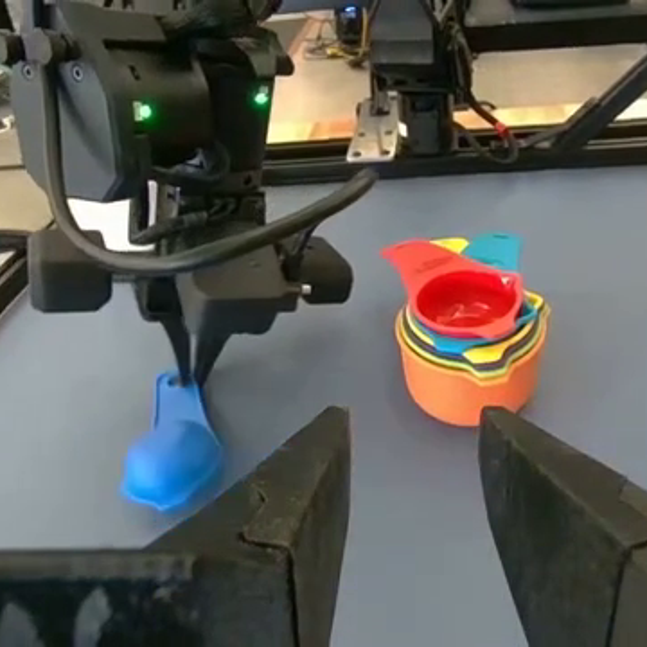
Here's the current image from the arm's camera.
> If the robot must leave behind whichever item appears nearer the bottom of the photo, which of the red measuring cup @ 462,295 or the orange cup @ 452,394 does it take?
the red measuring cup
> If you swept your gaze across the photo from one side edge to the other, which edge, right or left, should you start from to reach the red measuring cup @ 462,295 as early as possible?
right
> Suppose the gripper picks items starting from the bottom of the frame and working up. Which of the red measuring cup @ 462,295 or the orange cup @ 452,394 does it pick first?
the orange cup
